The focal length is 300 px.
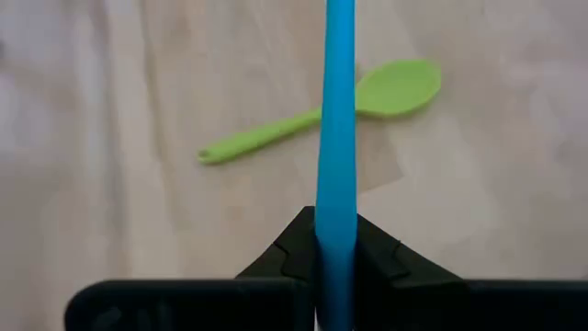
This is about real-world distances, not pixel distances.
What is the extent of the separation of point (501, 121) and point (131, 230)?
1.003 ft

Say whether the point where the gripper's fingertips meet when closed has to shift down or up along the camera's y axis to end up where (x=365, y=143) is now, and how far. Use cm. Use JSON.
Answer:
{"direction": "up", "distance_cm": 3.7}

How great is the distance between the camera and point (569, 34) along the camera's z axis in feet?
0.705

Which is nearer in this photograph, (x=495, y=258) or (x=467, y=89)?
(x=495, y=258)

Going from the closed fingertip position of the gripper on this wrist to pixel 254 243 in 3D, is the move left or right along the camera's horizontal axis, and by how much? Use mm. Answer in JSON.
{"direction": "left", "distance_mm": 42}

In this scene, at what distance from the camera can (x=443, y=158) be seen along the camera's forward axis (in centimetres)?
21.2

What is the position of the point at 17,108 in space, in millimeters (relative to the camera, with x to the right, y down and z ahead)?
(-318, -67, 336)

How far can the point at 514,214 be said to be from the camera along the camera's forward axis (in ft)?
0.630

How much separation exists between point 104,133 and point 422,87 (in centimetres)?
29.6

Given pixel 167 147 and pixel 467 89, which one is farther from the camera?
pixel 167 147

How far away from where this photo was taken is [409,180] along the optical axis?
0.701ft

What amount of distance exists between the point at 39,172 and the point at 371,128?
1.088 feet

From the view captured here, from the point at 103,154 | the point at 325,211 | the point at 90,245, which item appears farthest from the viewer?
the point at 103,154

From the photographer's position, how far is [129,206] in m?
0.264

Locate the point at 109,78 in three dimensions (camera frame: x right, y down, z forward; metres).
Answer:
(-0.199, -0.095, 0.315)

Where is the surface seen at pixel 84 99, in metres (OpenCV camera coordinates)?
(-0.226, -0.073, 0.315)

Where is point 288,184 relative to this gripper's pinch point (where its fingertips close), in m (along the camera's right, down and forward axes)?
(-0.017, -0.005, 0.126)

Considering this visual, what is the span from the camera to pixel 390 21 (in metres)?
0.253

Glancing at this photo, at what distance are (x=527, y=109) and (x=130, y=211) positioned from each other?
12.86 inches

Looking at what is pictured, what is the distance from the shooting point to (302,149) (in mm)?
240

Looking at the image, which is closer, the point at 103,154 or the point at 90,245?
the point at 90,245

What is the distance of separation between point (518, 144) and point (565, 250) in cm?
7.1

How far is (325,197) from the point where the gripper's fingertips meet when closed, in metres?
0.033

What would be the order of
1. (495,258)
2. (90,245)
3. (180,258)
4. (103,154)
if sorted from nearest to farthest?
(495,258), (180,258), (90,245), (103,154)

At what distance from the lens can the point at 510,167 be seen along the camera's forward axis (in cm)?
20.0

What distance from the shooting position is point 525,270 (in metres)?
0.182

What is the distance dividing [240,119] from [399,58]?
5.63 inches
